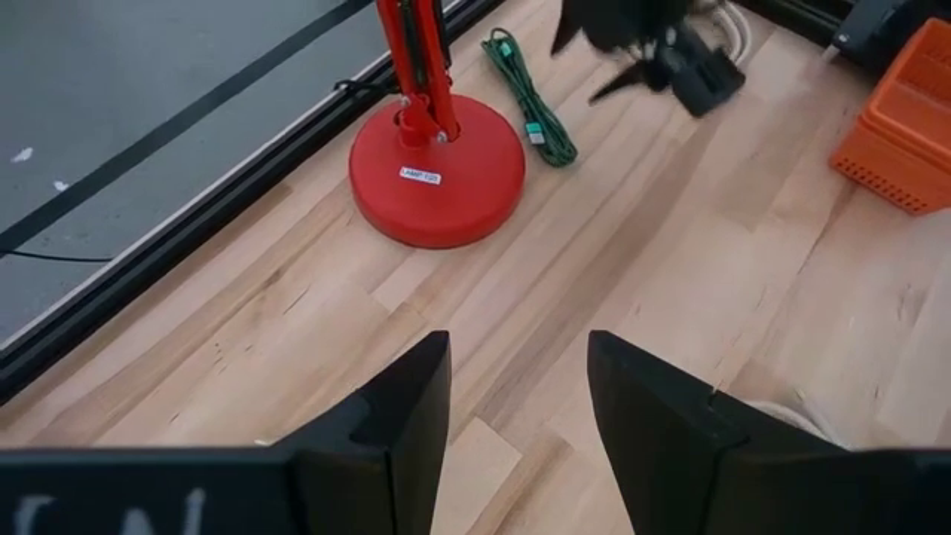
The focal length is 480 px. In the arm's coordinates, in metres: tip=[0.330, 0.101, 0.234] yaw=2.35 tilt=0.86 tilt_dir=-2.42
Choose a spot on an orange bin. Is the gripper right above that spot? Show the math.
Orange bin: pixel (893, 153)
Going straight down, the gripper lands at: (471, 478)
Gap right in the picture ~ 0.339 m
Gap up in the picture ~ 0.240 m
Picture right, in the arm's axes = (cos(yaw), sin(yaw)) = (cos(2.35), sin(2.35)) = (-0.703, 0.711)
Picture up, in the arm's axes = (-sin(yaw), cos(yaw)) = (-0.711, -0.703)
Move = gap right * picture right + gap up * picture up = 0.339 * (-0.703, 0.711) + 0.240 * (-0.711, -0.703) = (-0.409, 0.072) m
Target = tip + move = (0.330, 0.101) + (-0.409, 0.072) = (-0.079, 0.173) m
Distance to move = sqrt((-0.409)**2 + 0.072**2) = 0.415 m
Lined up (within 0.02 m)? 0.415 >= 0.02, so no
